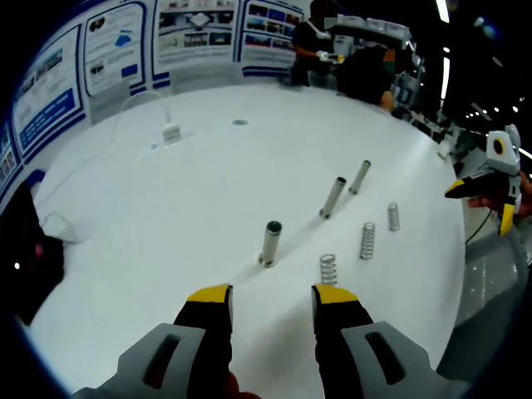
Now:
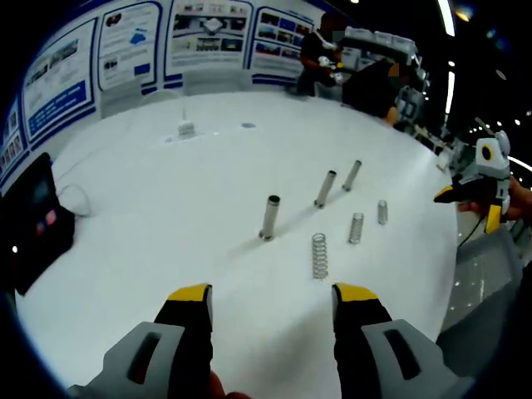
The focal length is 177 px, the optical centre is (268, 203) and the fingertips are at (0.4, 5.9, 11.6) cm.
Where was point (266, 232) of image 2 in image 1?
[266, 257]
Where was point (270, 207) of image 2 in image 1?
[270, 236]
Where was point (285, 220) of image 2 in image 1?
[288, 237]
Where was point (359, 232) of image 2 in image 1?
[371, 245]
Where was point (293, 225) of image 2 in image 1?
[298, 242]
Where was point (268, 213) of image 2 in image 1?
[267, 240]
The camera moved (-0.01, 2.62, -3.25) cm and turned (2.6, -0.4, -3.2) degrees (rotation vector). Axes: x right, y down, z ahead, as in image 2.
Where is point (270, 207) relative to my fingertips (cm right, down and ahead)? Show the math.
Match in image 1: (270, 236)
Lens distortion: small
Without the rotation = (270, 236) rotated by (-2.6, 0.4, 3.2) degrees = (269, 244)
Shift in y = 244 − 207 = 37 px
Pixels from centre = 244 − 203 = 41 px
Depth = (focal length × move down − pixels from centre × move ahead) / shift = (177 × 2.62 − 41 × (-3.25)) / 37 = (463.74 − (-133.25)) / 37 = 596.99 / 37 = 16.1 cm
Right of the camera = (x − centre x) × depth / focal length = (270 − 268) × 16.1 / 177 = 0.2 cm
Down from the camera = (y − centre y) × depth / focal length = (207 − 203) × 16.1 / 177 = 0.4 cm
From the fingertips = (right, down, depth) − fingertips = (0.2, 0.4, 16.1) − (0.4, 5.9, 11.6) = (-0.2, -5.5, 4.5) cm
Between the fingers? no
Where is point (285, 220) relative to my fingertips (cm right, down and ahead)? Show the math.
Match in image 1: (288, 237)
Lens distortion: small
Without the rotation = (288, 237) rotated by (-2.6, 0.4, 3.2) degrees = (287, 247)
Shift in y = 247 − 220 = 27 px
Pixels from centre = 247 − 203 = 44 px
Depth = (focal length × move down − pixels from centre × move ahead) / shift = (177 × 2.62 − 44 × (-3.25)) / 27 = (463.74 − (-143)) / 27 = 606.74 / 27 = 22.5 cm
Right of the camera = (x − centre x) × depth / focal length = (285 − 268) × 22.5 / 177 = 2.2 cm
Down from the camera = (y − centre y) × depth / focal length = (220 − 203) × 22.5 / 177 = 2.2 cm
From the fingertips = (right, down, depth) − fingertips = (2.2, 2.2, 22.5) − (0.4, 5.9, 11.6) = (1.8, -3.7, 10.9) cm
Between the fingers? no
